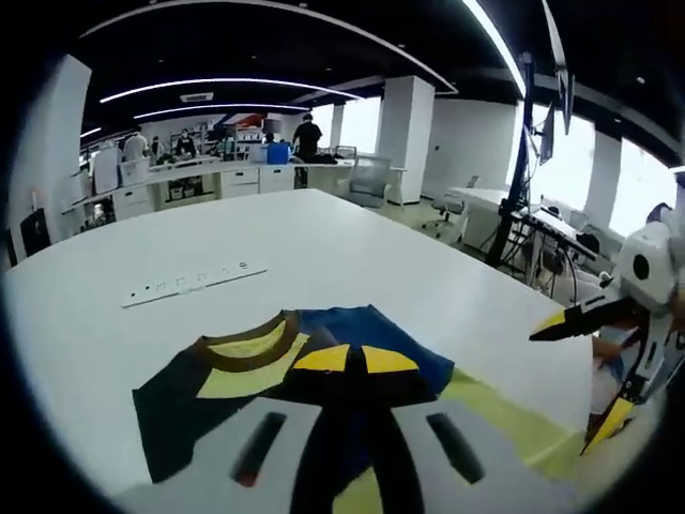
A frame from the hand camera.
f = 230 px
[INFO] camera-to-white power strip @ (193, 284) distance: 1.0 ft.
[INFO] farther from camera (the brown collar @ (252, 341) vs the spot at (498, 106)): The spot at (498, 106).
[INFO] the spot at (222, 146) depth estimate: 13.7 ft.
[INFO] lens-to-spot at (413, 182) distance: 13.4 ft.
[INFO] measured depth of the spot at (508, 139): 9.7 ft.
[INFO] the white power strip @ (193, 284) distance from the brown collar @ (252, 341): 0.6 ft.
